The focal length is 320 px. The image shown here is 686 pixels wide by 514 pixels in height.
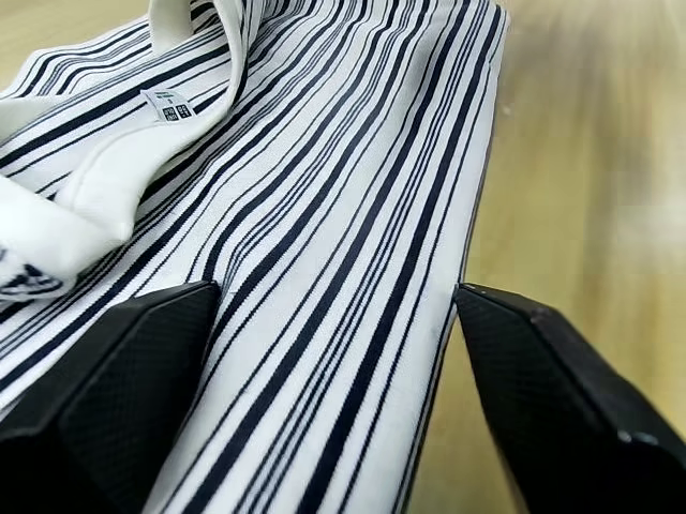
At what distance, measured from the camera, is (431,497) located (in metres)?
0.07

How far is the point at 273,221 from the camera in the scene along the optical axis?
11.1 centimetres

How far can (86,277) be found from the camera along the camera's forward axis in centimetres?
9.8

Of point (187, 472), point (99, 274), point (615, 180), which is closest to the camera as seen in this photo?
point (187, 472)

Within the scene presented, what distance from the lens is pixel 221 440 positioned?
0.07 meters

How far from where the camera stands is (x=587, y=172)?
0.464 feet

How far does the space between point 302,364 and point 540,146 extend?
14.8 cm

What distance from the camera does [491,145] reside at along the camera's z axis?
0.14 meters

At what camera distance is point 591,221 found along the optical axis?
4.94 inches

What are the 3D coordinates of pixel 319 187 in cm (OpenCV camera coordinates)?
(-1.0, -3.2, 12.0)

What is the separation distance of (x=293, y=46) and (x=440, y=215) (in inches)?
5.32

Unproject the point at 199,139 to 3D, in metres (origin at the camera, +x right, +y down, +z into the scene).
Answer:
(-0.059, -0.054, 0.130)

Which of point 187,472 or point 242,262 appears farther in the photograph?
point 242,262

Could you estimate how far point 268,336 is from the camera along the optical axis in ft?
0.29

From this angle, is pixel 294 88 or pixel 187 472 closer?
pixel 187 472

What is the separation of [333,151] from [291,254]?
5.4 centimetres

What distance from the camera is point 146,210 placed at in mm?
111

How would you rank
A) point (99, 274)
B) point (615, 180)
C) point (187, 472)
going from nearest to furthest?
point (187, 472) → point (99, 274) → point (615, 180)

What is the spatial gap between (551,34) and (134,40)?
25.4 cm

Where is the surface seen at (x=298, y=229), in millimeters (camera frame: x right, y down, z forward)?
(-16, -15, 109)

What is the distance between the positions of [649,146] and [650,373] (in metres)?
0.12

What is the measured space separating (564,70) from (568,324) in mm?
200
